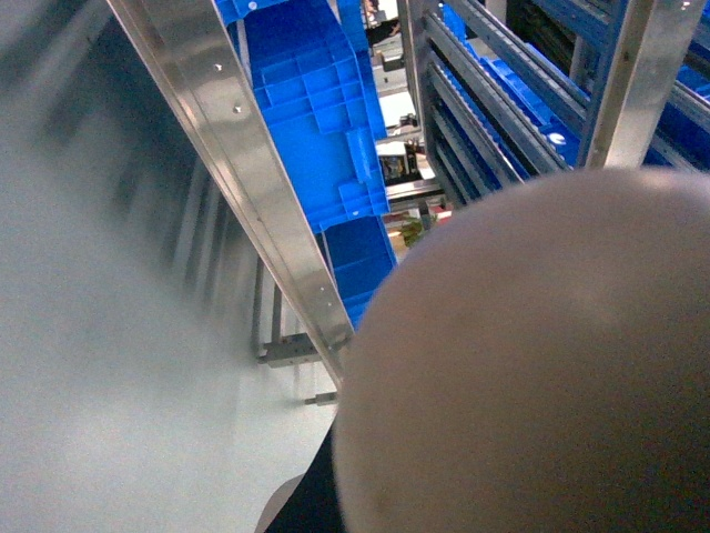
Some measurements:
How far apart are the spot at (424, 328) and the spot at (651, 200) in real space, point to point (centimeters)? 4.0
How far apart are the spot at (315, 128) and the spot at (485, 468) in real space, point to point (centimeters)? 66.5
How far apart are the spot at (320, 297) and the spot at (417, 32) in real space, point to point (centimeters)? 86.7
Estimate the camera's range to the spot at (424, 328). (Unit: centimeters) 7.1
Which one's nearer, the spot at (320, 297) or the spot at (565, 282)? spot at (565, 282)
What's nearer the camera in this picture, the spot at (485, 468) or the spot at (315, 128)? spot at (485, 468)
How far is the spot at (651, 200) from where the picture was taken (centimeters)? 6.8
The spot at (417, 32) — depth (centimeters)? 125.3
